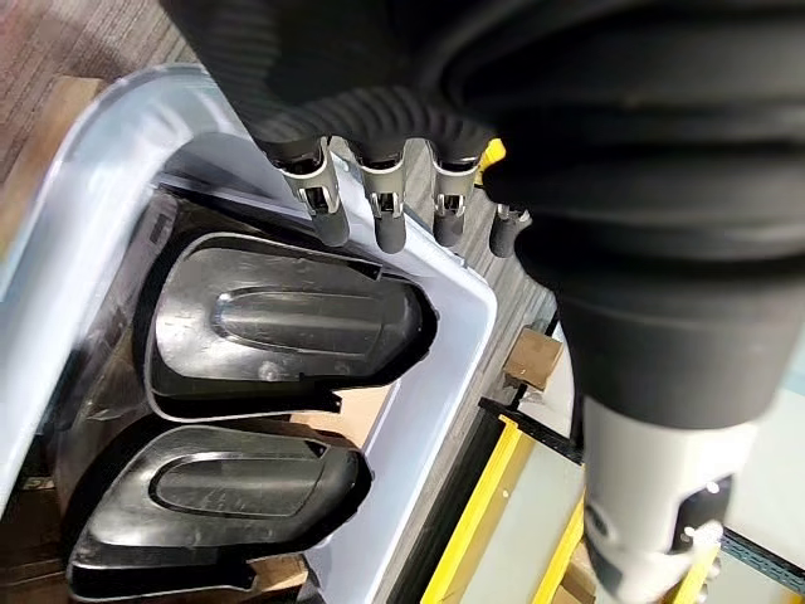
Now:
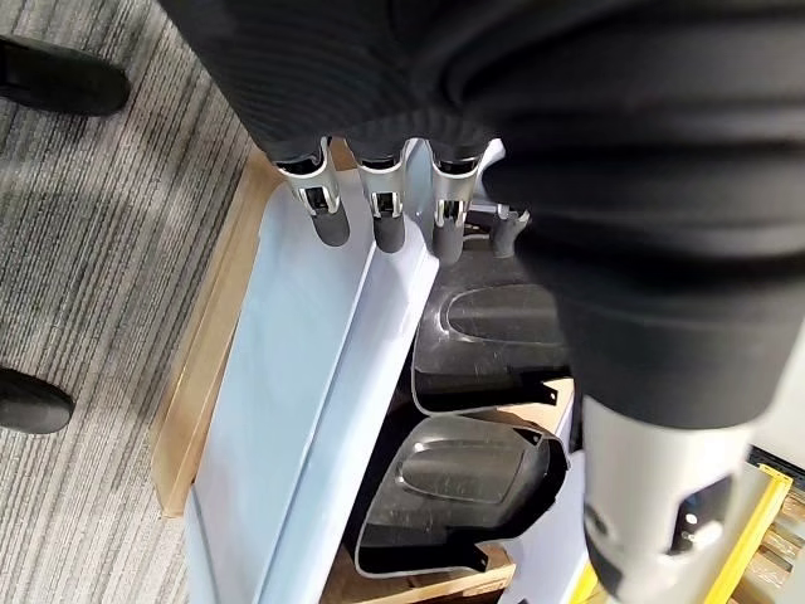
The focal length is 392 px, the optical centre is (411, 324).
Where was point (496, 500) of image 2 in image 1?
[289, 513]
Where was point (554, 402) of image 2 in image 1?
[337, 409]
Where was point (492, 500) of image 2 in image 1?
[284, 513]
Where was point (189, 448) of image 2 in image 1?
out of view
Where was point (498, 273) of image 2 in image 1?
[283, 277]
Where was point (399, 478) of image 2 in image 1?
[150, 494]
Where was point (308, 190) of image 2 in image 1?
on the gripper
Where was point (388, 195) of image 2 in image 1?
on the gripper
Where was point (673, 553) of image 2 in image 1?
on the gripper
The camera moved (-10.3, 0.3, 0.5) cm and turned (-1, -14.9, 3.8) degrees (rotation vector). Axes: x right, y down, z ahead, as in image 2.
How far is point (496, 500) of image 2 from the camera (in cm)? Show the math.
Match in image 1: (289, 513)
Lens distortion: small
With the camera's turn undone = (289, 513) rotated by (1, 14.9, -3.8) degrees = (407, 501)
Shift in x = 407 - 496 = -89 px
Pixels from centre = 407 - 411 = -4 px
Depth = (focal length × move right - pixels from centre × move ahead) / shift = (392 × (-10.3) - (-4) × 0.5) / (-89) = (-4037.6 - (-2)) / (-89) = -4035.6 / (-89) = 45.3 cm
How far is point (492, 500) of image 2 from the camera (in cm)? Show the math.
Match in image 1: (284, 513)
Lens distortion: small
With the camera's turn undone = (284, 513) rotated by (1, 14.9, -3.8) degrees = (402, 501)
Shift in x = 402 - 492 = -90 px
Pixels from centre = 402 - 411 = -9 px
Depth = (focal length × move right - pixels from centre × move ahead) / shift = (392 × (-10.3) - (-9) × 0.5) / (-90) = (-4037.6 - (-4.5)) / (-90) = -4033.1 / (-90) = 44.8 cm
